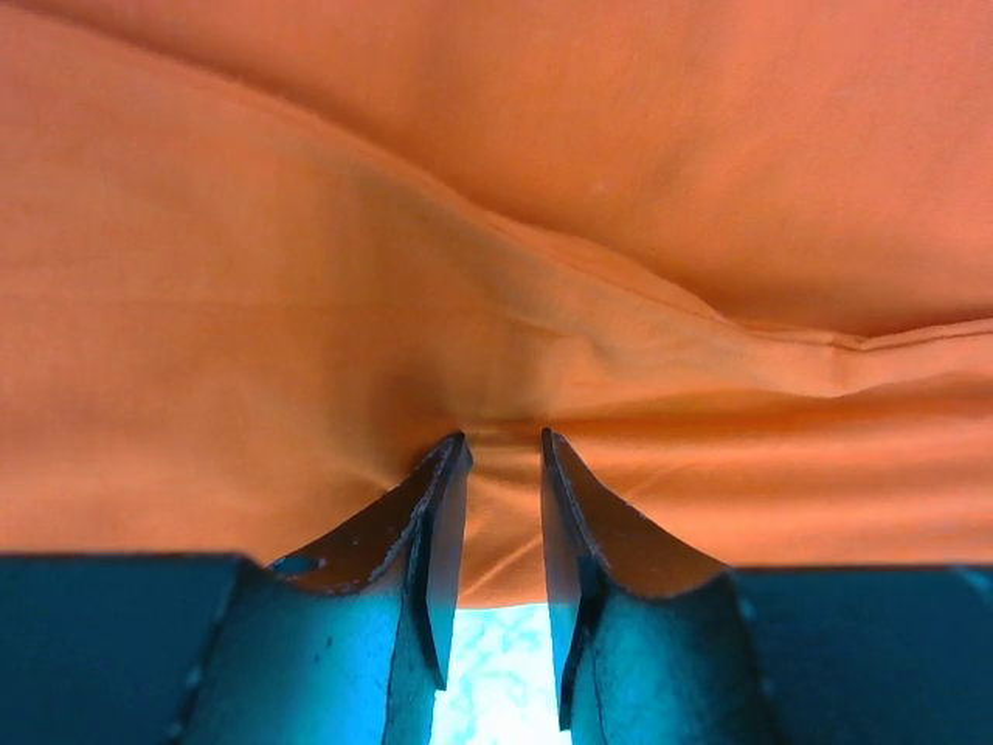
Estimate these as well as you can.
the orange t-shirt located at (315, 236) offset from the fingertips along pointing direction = 2cm
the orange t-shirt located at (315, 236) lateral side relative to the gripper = left
